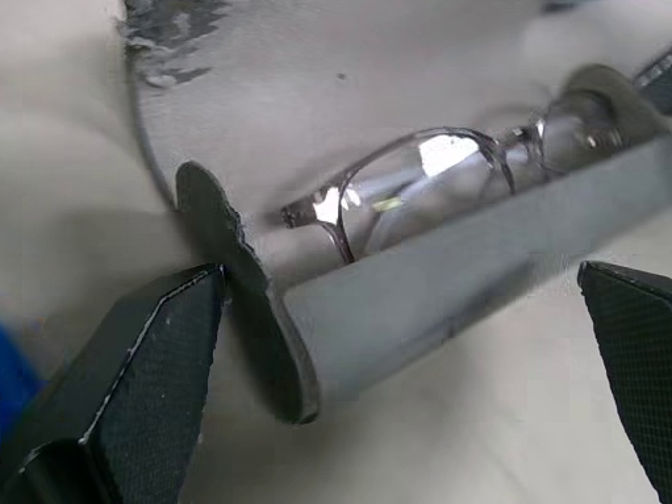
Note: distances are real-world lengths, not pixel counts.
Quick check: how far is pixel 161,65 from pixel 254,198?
~1.5 in
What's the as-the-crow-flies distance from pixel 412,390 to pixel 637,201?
~3.4 in
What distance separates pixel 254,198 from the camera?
~4.8 in
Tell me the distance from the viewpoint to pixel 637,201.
~5.6 in
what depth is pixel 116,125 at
~4.9 in
